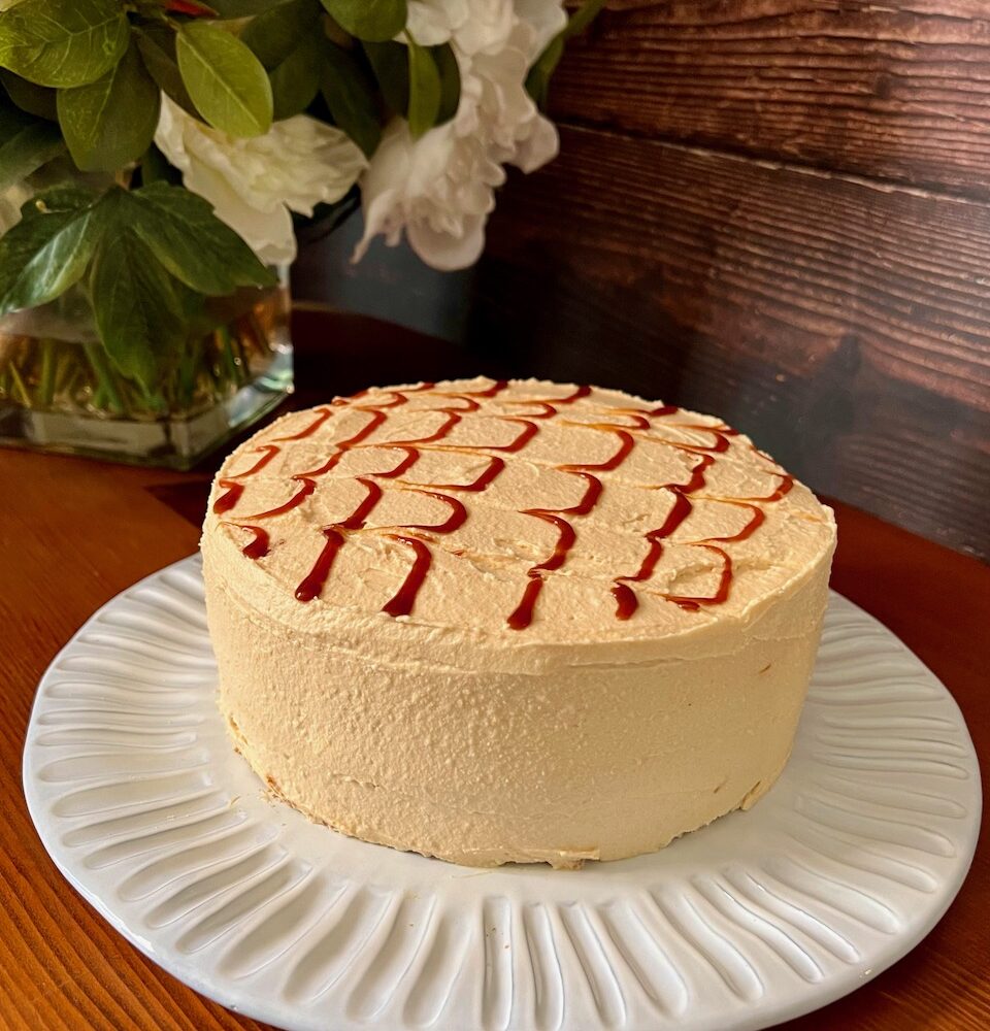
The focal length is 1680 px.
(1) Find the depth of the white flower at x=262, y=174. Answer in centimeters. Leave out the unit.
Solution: 73.7
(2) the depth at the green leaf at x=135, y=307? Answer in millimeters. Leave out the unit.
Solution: 709
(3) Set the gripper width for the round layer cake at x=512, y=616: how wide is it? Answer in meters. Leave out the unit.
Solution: 0.209
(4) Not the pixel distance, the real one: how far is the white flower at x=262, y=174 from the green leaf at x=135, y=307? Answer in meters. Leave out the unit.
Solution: 0.084
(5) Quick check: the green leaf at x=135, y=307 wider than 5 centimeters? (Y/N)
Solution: N
